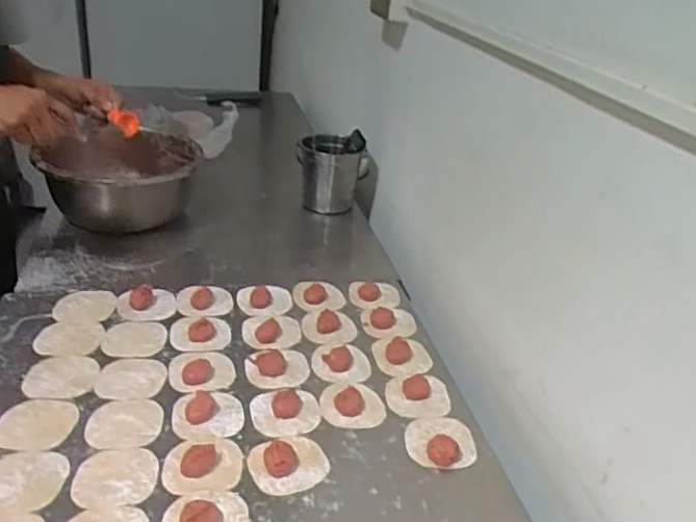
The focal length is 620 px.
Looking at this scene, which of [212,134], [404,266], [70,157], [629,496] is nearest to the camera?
[629,496]

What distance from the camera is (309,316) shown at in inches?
36.60

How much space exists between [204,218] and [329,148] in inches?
11.52

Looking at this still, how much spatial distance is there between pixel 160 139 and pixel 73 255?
34.2 centimetres

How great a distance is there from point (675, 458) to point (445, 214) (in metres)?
0.588

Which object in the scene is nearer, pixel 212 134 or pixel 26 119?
pixel 26 119

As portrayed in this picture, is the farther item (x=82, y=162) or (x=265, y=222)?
(x=265, y=222)

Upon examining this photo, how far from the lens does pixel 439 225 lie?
3.517ft

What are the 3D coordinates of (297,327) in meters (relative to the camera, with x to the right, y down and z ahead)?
(-0.075, 0.097, 0.913)

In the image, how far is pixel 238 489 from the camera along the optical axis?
654mm

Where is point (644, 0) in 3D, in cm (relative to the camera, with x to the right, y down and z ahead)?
(57.0, -50.1, 119.3)

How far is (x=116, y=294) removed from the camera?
36.71 inches

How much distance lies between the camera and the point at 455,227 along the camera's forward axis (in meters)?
1.028

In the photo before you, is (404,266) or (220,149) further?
(220,149)

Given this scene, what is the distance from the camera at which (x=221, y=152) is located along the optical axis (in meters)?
1.520

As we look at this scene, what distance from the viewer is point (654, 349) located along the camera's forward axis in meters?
0.558

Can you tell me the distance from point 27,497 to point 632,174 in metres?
0.700

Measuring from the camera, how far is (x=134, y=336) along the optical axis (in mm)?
863

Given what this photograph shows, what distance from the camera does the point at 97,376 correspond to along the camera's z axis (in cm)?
78.4

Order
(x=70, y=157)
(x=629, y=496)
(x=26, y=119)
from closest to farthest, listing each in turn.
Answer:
(x=629, y=496) → (x=26, y=119) → (x=70, y=157)

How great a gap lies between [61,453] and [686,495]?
0.610m

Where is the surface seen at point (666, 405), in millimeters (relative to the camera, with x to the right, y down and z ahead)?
(275, 125, 537)

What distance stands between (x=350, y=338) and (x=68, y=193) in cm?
65.8
